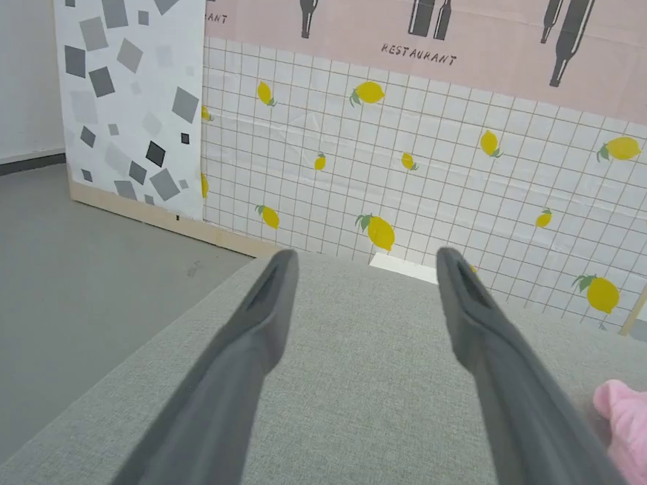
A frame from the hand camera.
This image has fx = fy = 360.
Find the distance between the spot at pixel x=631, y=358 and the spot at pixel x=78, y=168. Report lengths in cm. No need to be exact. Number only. 157
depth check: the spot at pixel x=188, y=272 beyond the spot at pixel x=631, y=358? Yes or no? yes
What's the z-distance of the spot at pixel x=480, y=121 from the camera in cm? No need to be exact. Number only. 82
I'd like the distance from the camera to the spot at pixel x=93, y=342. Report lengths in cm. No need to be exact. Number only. 83
